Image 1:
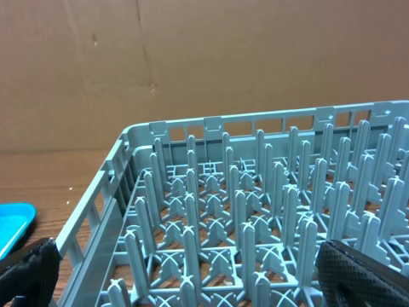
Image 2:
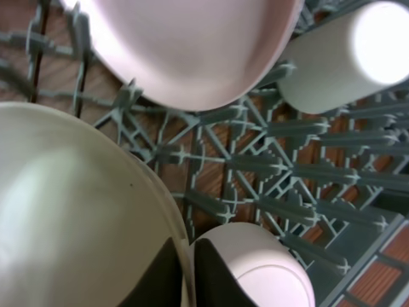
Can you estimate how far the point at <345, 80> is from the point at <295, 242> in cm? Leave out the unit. 16.2
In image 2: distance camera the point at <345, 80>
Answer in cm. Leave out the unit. 20.3
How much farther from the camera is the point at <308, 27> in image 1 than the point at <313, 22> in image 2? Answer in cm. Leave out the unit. 21.0
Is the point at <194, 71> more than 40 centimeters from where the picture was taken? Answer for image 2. no
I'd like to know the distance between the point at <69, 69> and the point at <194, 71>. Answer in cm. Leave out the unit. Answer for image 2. 11.7
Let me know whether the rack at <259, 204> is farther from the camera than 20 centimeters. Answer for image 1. yes
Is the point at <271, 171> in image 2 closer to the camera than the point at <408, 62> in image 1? yes
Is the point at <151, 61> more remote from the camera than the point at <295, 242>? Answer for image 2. no
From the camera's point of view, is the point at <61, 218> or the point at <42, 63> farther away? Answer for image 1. point at <42, 63>
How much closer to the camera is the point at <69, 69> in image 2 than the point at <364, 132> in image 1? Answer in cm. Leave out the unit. 8.9
